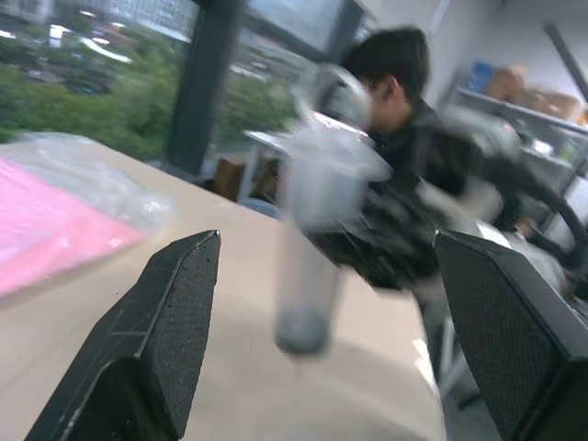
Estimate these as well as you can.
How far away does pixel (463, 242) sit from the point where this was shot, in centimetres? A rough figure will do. From where the picture was taken, pixel (463, 242) is about 9 centimetres away.
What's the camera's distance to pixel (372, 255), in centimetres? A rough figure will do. The distance from the camera to pixel (372, 255) is 17 centimetres.
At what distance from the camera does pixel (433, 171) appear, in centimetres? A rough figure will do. Measured from the camera, pixel (433, 171) is 21 centimetres away.
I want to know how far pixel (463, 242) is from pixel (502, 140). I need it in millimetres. The direct distance between pixel (463, 242) and pixel (502, 140) works out to 143 millimetres.
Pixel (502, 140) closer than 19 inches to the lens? yes
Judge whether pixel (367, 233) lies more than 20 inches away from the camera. no
